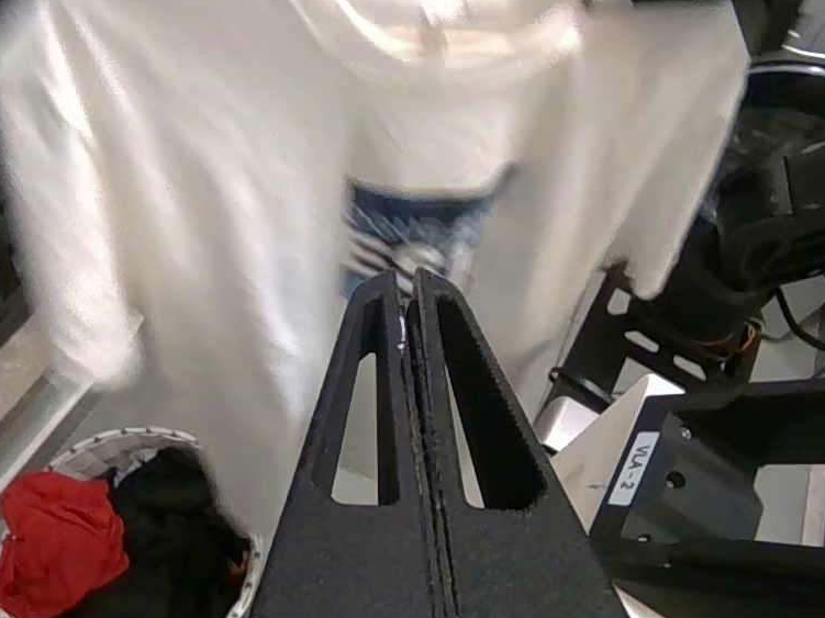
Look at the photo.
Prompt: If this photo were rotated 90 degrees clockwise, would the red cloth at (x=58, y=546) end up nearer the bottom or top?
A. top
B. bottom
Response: A

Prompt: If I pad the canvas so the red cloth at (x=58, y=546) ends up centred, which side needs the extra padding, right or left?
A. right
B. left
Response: B

